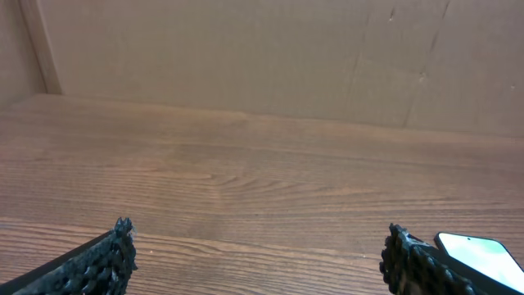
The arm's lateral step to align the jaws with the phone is 25 centimetres right.
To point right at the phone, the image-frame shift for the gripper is down.
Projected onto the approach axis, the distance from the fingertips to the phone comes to 15 centimetres.
